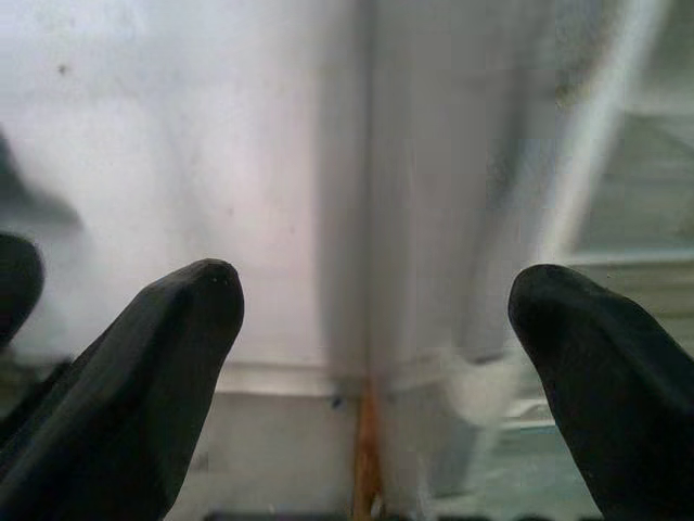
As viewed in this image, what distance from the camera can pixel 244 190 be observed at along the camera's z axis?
64.7 centimetres

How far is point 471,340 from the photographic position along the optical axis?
0.597 feet

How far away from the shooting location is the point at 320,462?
2.750 feet

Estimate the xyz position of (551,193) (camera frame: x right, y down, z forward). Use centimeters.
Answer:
(6.2, -2.1, 13.6)

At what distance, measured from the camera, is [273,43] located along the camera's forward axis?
519 millimetres

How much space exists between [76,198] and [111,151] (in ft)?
0.364

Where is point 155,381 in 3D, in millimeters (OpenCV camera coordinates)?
(-28, 17, 63)

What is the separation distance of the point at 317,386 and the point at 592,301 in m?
0.887

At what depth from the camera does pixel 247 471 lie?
2.715ft

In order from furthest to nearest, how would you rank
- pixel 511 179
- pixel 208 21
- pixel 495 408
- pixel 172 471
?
pixel 208 21
pixel 495 408
pixel 511 179
pixel 172 471

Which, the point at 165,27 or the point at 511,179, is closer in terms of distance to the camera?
the point at 511,179

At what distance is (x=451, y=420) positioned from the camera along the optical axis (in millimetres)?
221

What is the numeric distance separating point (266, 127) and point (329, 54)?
0.126 metres

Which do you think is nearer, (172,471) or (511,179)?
(172,471)

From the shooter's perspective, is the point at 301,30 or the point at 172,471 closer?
the point at 172,471

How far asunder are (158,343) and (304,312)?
29.09 inches

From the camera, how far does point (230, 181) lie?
63.9 centimetres

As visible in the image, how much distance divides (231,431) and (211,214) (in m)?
0.461

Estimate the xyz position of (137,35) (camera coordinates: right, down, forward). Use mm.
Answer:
(-255, -271, 521)

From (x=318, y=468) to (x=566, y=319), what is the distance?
0.845 m

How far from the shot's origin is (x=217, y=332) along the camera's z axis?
0.090 meters

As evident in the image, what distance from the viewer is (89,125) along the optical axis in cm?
59.4

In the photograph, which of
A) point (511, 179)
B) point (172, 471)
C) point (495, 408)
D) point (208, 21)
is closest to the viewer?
point (172, 471)
